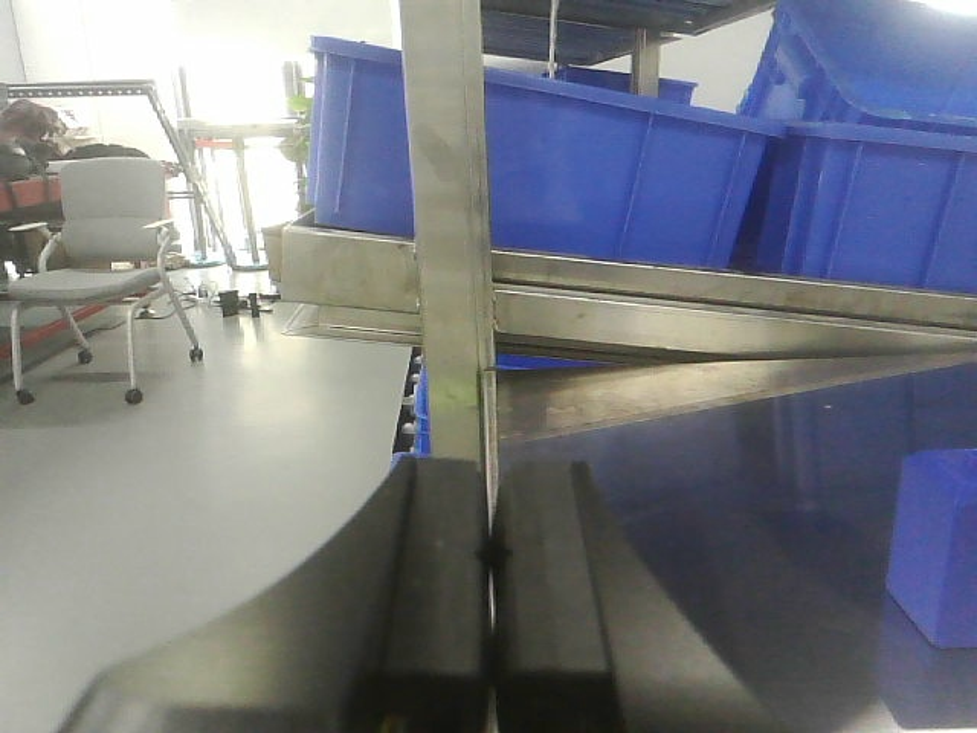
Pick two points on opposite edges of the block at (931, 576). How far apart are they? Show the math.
Actual size ≈ 8.2 cm
Opposite edges: (931, 451), (931, 645)
Size in the image = 645 - 451 = 194 px
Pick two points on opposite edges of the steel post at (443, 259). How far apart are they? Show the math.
Actual size ≈ 6.3 cm
Opposite edges: (415, 261), (490, 256)
Size in the image = sqrt((490 - 415)^2 + (261 - 256)^2) = 75 px
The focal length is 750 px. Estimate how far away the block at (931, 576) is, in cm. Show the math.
Distance = focal length * actual size / size in the image = 750 * 8.2 / 194 = 31.7 cm
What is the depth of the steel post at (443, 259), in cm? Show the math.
Distance = focal length * actual size / size in the image = 750 * 6.3 / 75 = 63.0 cm
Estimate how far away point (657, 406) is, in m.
0.581
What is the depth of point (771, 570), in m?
0.376
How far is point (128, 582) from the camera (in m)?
1.477
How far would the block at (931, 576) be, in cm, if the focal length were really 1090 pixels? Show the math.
Distance = focal length * actual size / size in the image = 1090 * 8.2 / 194 = 46.1 cm
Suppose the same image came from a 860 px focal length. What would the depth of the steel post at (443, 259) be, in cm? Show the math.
Distance = focal length * actual size / size in the image = 860 * 6.3 / 75 = 72.2 cm
